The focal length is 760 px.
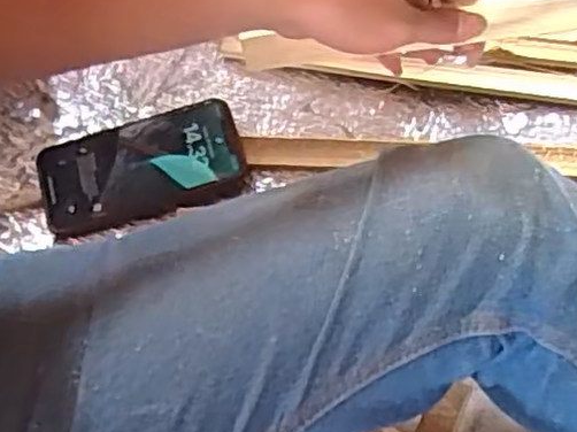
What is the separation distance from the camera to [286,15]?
404mm

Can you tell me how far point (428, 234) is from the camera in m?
0.41

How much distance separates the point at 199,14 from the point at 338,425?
0.23 metres

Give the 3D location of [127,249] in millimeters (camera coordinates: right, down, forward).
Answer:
(-94, 19, 458)

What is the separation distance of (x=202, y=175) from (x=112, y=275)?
188 millimetres

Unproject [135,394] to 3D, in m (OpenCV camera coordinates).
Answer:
(-0.077, 0.091, 0.405)

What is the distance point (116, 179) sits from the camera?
617mm

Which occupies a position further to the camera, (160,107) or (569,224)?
(160,107)

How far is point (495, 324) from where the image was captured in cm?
41.6

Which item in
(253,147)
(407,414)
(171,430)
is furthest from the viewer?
(253,147)

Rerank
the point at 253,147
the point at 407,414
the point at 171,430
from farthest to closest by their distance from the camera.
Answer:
the point at 253,147 > the point at 407,414 > the point at 171,430

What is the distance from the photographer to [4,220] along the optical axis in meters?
0.62

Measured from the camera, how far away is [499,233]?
0.42 metres

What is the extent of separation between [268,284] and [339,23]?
146 millimetres

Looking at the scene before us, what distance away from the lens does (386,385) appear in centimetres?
42.0

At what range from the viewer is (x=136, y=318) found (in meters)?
0.42

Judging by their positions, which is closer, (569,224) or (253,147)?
(569,224)

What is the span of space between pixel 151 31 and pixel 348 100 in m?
0.27

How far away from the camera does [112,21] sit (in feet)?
1.31

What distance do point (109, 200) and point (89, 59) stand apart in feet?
0.68

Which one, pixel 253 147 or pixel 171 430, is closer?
pixel 171 430

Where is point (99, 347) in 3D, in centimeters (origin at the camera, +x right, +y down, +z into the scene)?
(-9.7, 6.8, 41.3)

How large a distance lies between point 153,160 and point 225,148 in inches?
2.27
